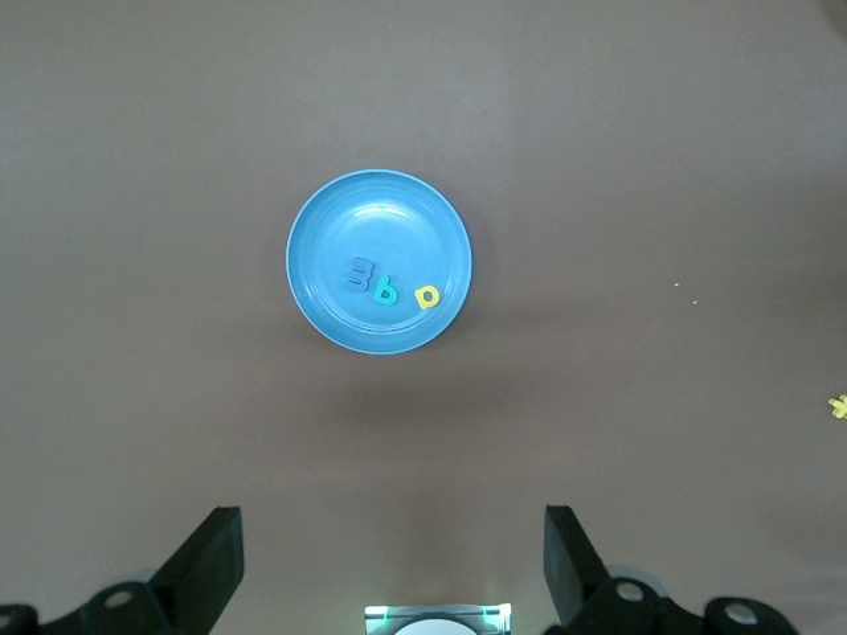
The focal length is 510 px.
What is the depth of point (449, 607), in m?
0.678
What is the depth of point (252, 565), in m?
0.663
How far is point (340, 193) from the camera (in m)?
0.540
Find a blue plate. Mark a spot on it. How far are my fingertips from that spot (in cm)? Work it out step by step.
Where the fingertips would meet: pixel (395, 517), depth ~ 16.4 cm
Blue plate: pixel (377, 257), depth ~ 56.4 cm
Ahead = object depth - fingertip depth = 56.4 - 16.4 = 40.0 cm
Right of the fingertips ~ -4.4 cm
Down from the fingertips ~ -13.5 cm
Total distance = sqrt(ahead**2 + right**2 + down**2) = sqrt(40.0**2 + (-4.4)**2 + (-13.5)**2) = 42.4 cm
